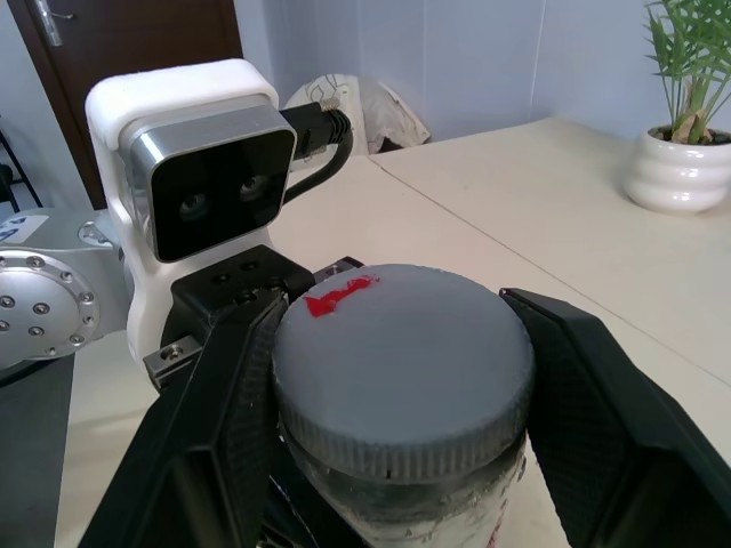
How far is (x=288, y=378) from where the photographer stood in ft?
0.25

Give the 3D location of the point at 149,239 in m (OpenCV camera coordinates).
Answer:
(-0.059, -0.008, 0.127)

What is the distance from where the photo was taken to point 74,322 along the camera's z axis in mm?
187

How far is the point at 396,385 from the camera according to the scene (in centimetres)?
7.4

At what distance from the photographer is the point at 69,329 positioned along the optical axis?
18.8 centimetres

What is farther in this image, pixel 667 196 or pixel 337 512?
pixel 667 196

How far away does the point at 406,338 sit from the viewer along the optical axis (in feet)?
0.27

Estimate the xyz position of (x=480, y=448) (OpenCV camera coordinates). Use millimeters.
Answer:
(18, 27, 68)

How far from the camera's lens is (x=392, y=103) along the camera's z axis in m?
1.20

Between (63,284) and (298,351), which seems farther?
(63,284)

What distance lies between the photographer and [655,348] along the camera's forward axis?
12.30 inches

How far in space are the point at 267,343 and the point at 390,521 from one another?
38mm

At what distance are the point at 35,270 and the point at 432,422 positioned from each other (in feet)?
0.57

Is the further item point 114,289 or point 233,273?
point 114,289

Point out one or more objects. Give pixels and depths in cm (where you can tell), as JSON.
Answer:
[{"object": "dark wooden door", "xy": [126, 40]}, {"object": "lid", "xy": [402, 365], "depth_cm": 7.7}]

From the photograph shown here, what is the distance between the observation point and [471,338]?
0.266 feet

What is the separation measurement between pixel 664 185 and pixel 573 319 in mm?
489

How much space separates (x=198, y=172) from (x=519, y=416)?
9.1 centimetres
